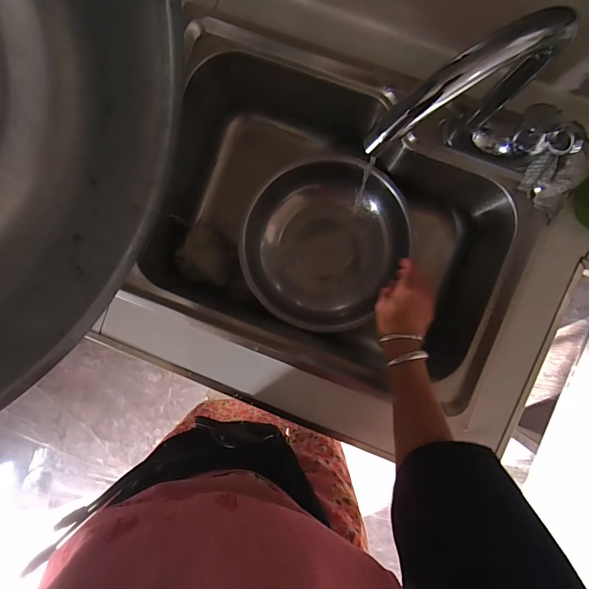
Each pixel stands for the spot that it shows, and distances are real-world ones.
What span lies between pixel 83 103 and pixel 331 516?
526 mm

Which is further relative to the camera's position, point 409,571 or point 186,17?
point 186,17

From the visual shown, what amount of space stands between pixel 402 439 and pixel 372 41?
53.4 cm

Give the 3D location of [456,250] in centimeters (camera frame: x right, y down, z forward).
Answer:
(28.0, -7.6, 62.2)

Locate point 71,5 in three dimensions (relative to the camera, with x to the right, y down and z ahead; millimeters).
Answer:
(-194, -252, 314)

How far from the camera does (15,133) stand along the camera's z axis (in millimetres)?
354

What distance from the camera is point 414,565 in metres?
0.328

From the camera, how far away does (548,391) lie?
1.206 meters

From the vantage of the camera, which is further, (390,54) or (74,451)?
(74,451)

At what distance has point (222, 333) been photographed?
0.521 m

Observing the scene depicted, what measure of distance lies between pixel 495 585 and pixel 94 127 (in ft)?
1.797

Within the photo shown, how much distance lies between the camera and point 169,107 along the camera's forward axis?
0.381 metres

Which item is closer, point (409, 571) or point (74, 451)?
point (409, 571)

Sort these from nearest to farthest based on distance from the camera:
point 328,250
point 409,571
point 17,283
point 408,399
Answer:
1. point 409,571
2. point 17,283
3. point 408,399
4. point 328,250

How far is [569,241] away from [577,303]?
0.926 metres

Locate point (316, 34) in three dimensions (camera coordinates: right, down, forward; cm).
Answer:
(3.2, -37.9, 52.7)

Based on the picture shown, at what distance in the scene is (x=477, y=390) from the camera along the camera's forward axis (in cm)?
50.1

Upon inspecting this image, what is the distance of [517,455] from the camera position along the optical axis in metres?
1.247

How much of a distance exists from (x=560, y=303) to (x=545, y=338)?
0.051 metres

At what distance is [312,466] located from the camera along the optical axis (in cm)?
52.8

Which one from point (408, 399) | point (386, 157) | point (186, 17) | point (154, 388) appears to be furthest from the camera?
point (154, 388)

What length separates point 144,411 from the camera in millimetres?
1293

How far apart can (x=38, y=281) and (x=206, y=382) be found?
254 millimetres
